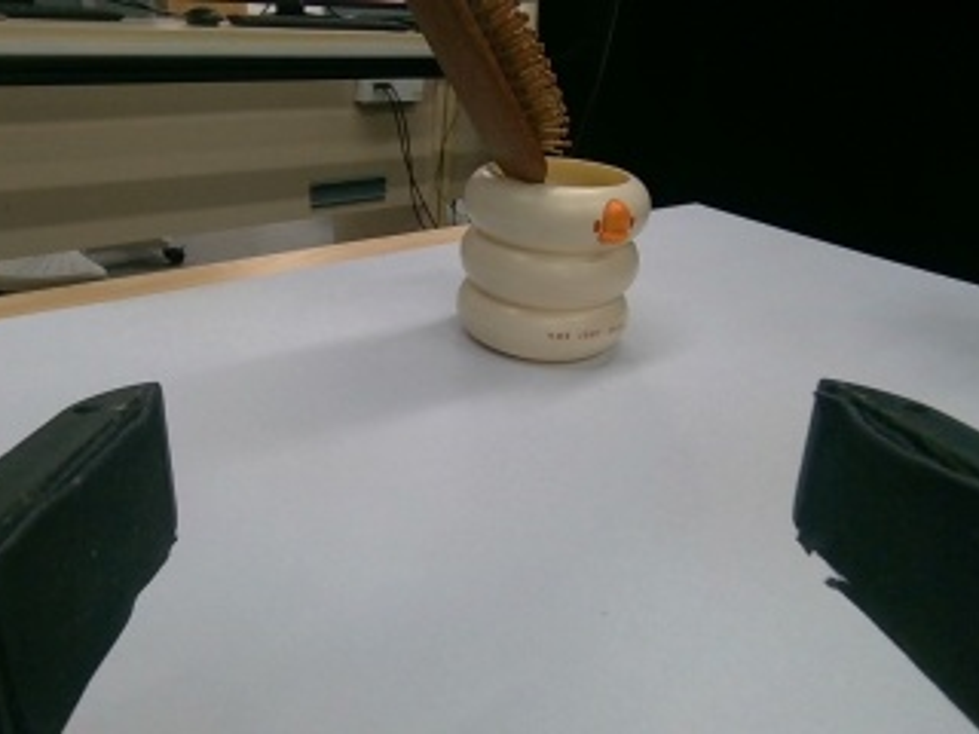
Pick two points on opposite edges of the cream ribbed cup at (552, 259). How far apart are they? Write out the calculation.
Real size ≈ 9.6 cm
Edges: (464, 252), (638, 266)
Size in the image = √((638 − 464)² + (266 − 252)²) = 175 px
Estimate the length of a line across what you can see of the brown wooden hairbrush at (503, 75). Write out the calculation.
Real size ≈ 4.5 cm
Edges: (459, 100), (542, 55)
Size in the image = √((542 − 459)² + (100 − 55)²) = 94 px
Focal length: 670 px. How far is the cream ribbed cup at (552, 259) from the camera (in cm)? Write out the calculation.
Depth = focal length × real size / size in the image = 670 × 9.6 / 175 = 36.8 cm
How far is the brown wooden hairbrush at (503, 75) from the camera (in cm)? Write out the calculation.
Depth = focal length × real size / size in the image = 670 × 4.5 / 94 = 32.1 cm
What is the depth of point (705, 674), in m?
0.204
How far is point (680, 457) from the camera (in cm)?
30.7
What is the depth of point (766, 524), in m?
0.267
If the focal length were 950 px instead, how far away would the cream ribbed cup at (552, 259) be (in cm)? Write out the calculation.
Depth = focal length × real size / size in the image = 950 × 9.6 / 175 = 52.1 cm
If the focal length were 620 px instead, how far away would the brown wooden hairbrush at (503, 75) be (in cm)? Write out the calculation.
Depth = focal length × real size / size in the image = 620 × 4.5 / 94 = 29.7 cm
